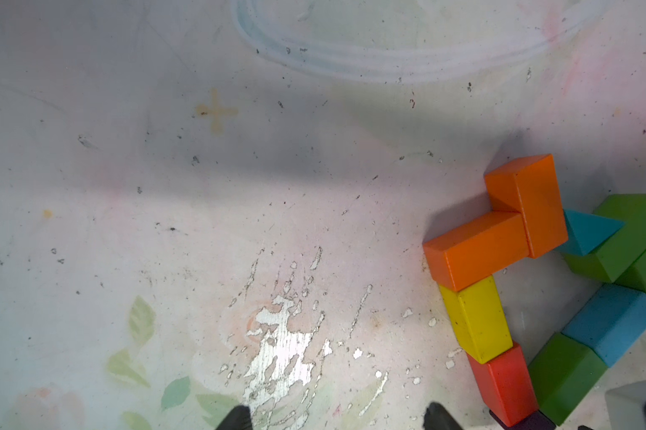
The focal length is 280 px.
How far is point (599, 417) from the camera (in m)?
0.280
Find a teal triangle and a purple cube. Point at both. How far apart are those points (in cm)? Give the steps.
Teal triangle: pixel (586, 235), depth ~ 20.1 cm
Purple cube: pixel (529, 428), depth ~ 22.0 cm
Gap across the image ~ 14.3 cm
Depth gap = 22.0 - 20.1 = 1.9 cm
Distance = sqrt(gap across the image**2 + depth gap**2) = sqrt(14.3**2 + 1.9**2) = 14.4 cm
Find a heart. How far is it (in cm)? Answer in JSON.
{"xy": [553, 310], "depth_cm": 24.6}
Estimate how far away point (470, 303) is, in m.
0.195
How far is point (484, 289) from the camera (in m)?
0.195
